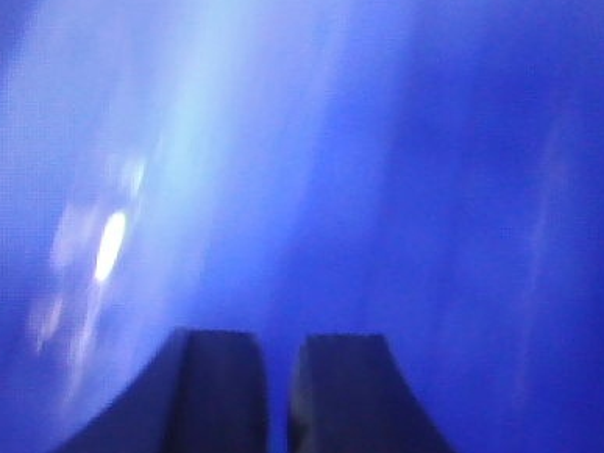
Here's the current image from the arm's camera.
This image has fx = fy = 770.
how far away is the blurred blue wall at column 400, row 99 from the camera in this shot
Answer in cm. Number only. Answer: 33.1
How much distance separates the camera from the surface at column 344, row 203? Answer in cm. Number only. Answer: 31.3
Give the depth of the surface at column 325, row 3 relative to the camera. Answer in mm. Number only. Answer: 342
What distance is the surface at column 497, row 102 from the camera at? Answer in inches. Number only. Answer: 13.1
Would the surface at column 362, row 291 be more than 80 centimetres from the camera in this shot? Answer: no
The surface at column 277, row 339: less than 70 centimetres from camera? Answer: yes
